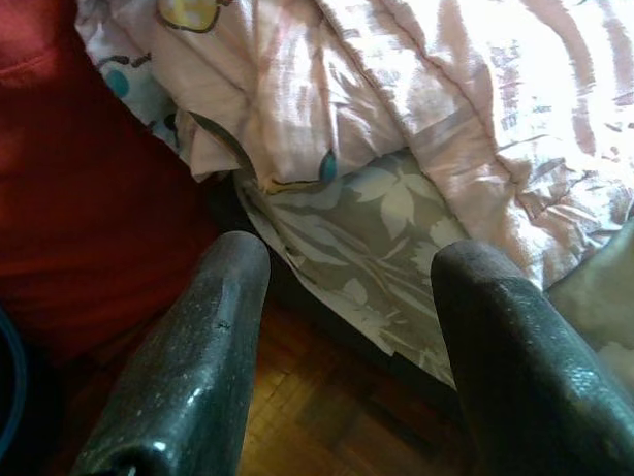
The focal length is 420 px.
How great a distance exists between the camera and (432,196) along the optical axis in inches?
13.50

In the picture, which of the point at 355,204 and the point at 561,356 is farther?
the point at 355,204

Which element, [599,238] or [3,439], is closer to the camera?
[599,238]

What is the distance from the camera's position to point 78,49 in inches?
17.11

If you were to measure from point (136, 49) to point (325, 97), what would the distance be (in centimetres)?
20.9

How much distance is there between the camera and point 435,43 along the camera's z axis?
12.96 inches

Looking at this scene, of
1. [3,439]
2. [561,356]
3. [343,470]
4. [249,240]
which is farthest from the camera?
[343,470]

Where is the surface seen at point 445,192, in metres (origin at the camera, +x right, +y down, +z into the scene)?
(0.104, -0.036, 0.331)

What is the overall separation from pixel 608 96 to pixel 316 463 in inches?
22.67

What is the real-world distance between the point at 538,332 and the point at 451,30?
336 mm

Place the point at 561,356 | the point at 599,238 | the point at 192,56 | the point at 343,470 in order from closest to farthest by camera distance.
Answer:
the point at 561,356 → the point at 599,238 → the point at 192,56 → the point at 343,470

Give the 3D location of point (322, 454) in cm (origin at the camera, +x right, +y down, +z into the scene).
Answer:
(0.9, 32.1, 60.8)

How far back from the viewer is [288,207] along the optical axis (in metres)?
0.44

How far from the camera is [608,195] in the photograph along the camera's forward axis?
30.1cm

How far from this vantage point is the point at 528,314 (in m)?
0.07

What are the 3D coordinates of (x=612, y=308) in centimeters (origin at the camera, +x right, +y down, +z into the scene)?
(22.4, 5.3, 30.6)

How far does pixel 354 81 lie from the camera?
1.079 feet

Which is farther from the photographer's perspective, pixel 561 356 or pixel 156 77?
pixel 156 77

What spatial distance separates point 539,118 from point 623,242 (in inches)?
4.45

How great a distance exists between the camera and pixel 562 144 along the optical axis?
31.6 cm

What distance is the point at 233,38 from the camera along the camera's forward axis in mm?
351

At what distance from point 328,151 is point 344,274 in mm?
177

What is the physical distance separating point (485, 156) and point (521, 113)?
0.04 metres
